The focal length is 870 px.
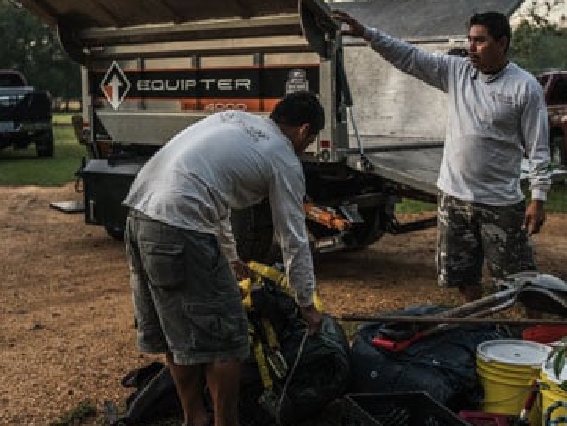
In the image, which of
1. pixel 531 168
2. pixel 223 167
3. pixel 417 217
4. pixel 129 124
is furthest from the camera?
pixel 417 217

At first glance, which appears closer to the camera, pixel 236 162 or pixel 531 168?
pixel 236 162

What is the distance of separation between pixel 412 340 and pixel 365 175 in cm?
275

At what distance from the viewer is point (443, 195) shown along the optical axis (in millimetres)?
4961

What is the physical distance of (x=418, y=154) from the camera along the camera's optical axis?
7519mm

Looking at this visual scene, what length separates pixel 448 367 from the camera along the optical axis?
4126 millimetres

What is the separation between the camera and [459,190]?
4859 mm

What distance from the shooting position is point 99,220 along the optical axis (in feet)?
26.9

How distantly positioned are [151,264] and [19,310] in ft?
11.6

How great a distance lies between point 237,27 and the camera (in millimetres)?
7116

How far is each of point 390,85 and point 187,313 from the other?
5.38m

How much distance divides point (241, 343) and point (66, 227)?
24.9 feet

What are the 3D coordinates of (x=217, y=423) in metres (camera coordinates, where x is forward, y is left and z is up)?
(3.74, 0.28, -0.90)

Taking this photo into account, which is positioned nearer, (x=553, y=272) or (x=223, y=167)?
(x=223, y=167)

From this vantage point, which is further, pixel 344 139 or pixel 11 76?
pixel 11 76

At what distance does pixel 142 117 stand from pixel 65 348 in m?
2.99

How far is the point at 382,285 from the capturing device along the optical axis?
7366mm

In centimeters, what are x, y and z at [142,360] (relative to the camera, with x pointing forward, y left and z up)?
(542, 87, -91)

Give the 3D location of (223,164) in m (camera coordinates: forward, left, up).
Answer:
(3.63, 0.24, 0.20)

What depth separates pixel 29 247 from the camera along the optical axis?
948cm

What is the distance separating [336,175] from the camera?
700 cm

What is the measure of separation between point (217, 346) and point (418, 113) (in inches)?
206

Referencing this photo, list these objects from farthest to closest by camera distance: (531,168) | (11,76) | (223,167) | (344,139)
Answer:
(11,76), (344,139), (531,168), (223,167)
